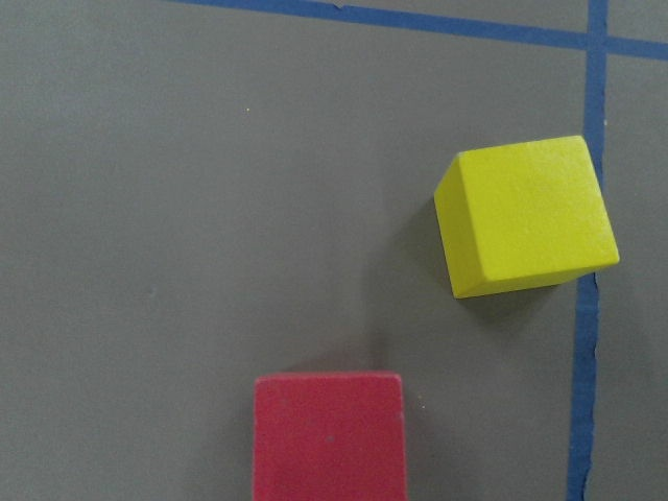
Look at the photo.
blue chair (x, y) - not in view
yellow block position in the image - 526,214
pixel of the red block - 328,432
